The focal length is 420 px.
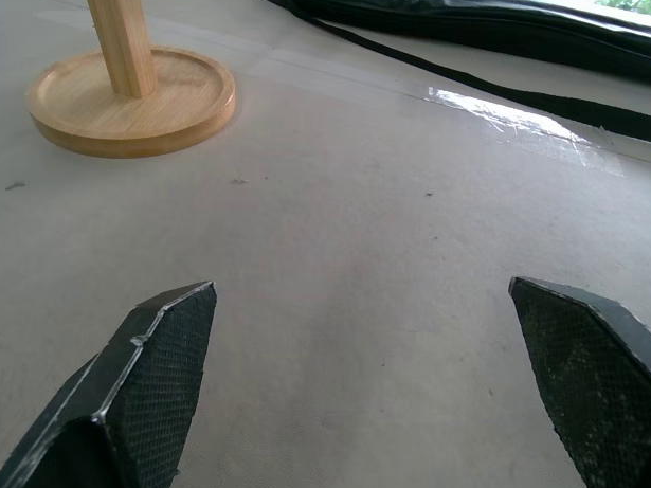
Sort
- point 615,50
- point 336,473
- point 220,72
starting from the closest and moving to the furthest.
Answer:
point 336,473, point 220,72, point 615,50

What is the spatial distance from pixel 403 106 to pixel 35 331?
0.243m

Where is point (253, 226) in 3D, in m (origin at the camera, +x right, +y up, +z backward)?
(-0.033, 0.008, -0.190)

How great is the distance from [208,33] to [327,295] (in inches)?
10.67

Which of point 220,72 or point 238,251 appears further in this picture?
point 220,72

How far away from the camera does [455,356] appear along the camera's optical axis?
151 mm

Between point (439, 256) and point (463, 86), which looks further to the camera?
point (463, 86)

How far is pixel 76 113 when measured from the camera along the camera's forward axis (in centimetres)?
22.5

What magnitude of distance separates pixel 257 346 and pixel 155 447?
0.266ft

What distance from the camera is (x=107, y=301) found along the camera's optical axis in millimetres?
156

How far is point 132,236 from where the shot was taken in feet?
0.590

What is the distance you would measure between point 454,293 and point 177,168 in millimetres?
149

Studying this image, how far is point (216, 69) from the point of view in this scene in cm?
27.7

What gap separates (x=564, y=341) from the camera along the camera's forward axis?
7.9 centimetres

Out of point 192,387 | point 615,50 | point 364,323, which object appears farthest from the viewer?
point 615,50

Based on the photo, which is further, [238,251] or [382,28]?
[382,28]

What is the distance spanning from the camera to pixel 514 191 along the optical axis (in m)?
0.227

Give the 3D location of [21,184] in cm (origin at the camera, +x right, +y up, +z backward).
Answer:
(-14.6, 2.8, -19.6)

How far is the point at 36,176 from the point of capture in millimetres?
202

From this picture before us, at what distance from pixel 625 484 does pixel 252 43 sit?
34.6 cm

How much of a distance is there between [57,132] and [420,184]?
192mm

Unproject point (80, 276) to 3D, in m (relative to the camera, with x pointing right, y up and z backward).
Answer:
(-0.097, -0.013, -0.163)

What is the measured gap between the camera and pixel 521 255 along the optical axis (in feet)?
0.627
